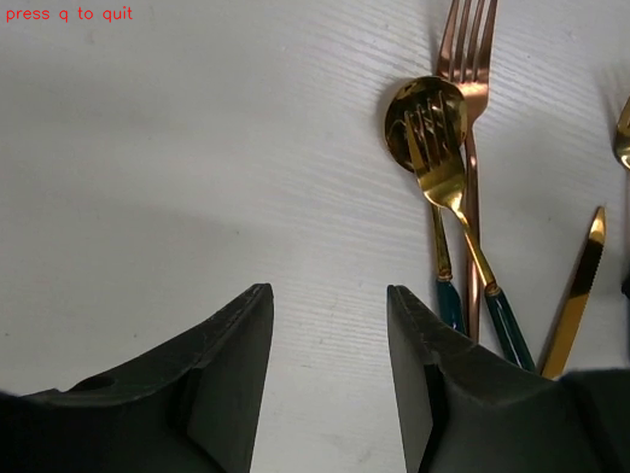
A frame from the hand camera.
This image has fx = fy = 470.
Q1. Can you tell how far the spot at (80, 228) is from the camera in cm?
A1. ~21.9 centimetres

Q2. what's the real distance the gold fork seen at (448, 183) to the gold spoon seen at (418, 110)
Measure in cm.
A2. ~3.8 centimetres

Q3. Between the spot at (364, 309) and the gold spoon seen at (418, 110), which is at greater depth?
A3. the spot at (364, 309)

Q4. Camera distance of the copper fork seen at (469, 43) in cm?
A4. ~21.3 centimetres

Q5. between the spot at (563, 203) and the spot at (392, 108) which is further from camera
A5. the spot at (563, 203)

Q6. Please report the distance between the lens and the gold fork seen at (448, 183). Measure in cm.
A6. ~22.2 centimetres

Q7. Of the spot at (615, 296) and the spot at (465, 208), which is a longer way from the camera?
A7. the spot at (615, 296)

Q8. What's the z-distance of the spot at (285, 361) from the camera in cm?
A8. ~25.2 centimetres

